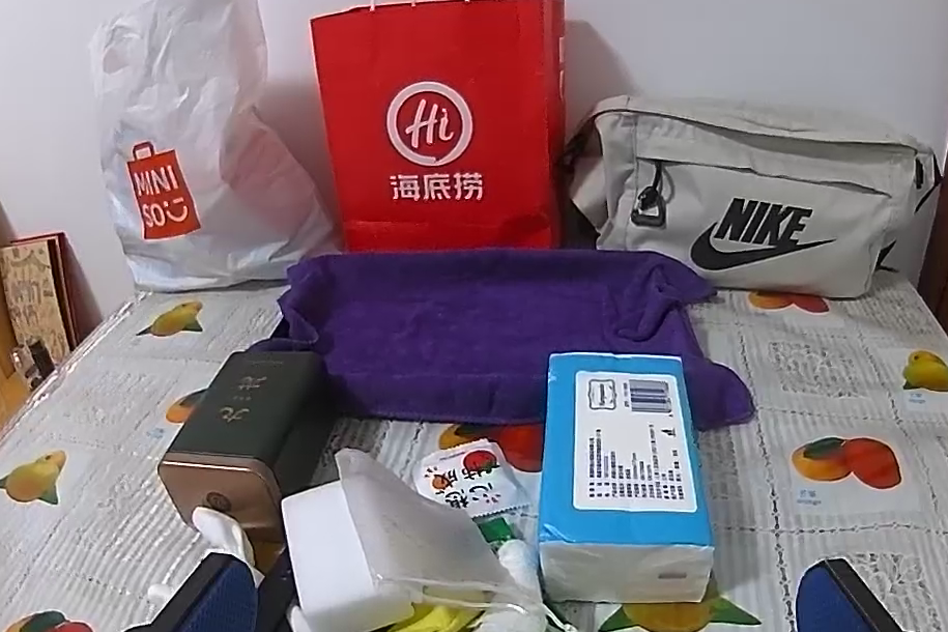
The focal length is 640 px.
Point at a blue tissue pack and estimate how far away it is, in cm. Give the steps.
Location: (620, 507)
Edges: (542, 478), (700, 478)
Size in the image = 700 - 542 = 158 px
Real size ≈ 8.5 cm
Distance = focal length * real size / size in the image = 640 * 8.5 / 158 = 34.4 cm
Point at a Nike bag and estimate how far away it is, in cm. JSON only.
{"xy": [764, 198], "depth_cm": 55.6}
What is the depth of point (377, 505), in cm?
31.3
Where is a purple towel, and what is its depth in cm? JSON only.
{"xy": [412, 334], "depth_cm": 55.3}
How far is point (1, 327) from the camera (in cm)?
82.4
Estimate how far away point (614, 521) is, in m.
0.31
